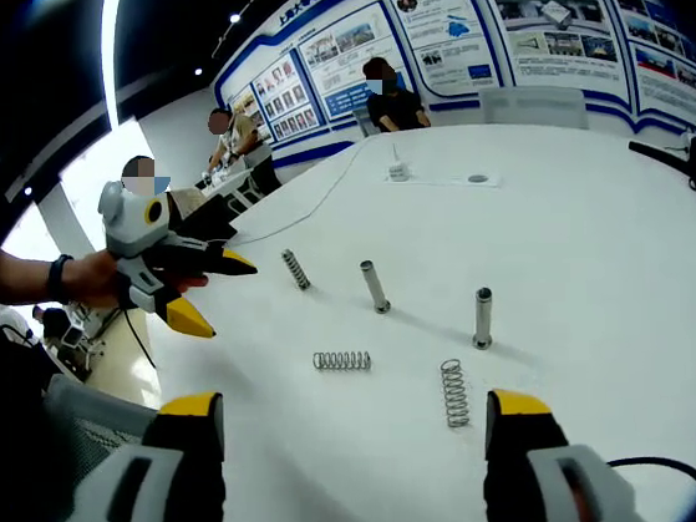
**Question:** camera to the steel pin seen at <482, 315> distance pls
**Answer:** 6.5 inches

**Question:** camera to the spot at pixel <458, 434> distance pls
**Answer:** 5.4 inches

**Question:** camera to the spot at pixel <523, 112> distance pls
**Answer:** 26.6 inches

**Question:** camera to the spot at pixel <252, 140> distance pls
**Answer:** 86.9 inches

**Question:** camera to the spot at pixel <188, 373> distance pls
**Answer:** 11.1 inches

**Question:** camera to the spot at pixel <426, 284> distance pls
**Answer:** 10.6 inches

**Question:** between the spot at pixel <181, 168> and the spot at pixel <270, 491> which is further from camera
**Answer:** the spot at pixel <181, 168>

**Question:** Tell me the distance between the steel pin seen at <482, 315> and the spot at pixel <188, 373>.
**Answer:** 13.7 inches

